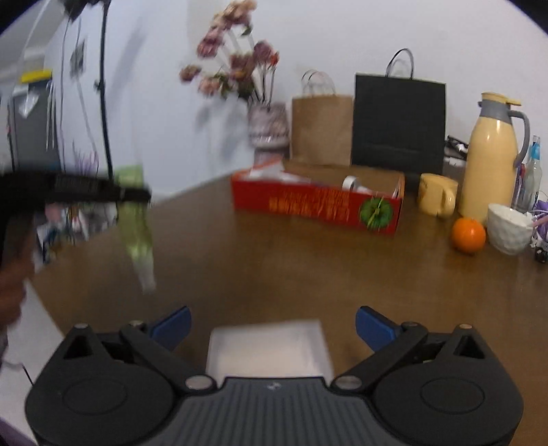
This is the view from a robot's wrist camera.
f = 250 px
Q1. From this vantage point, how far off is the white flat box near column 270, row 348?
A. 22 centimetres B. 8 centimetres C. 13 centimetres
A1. A.

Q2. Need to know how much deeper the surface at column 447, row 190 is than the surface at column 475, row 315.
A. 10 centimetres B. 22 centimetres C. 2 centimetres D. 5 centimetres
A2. B.

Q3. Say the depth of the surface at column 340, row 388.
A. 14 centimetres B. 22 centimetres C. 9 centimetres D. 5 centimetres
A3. D.

